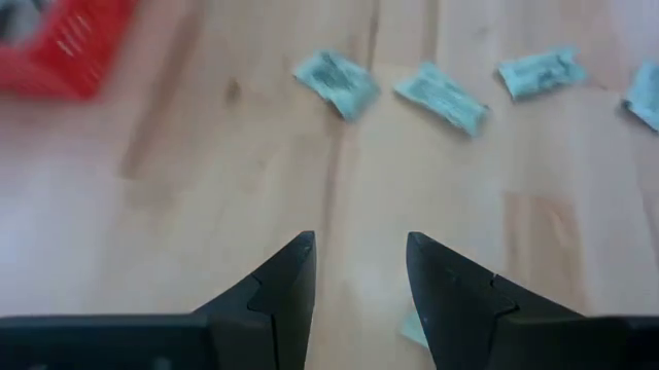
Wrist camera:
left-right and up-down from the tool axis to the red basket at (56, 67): 145 mm left, 56 mm up.
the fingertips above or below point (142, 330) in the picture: Above.
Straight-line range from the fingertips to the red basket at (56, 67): 172 mm.
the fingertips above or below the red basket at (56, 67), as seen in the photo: Below.
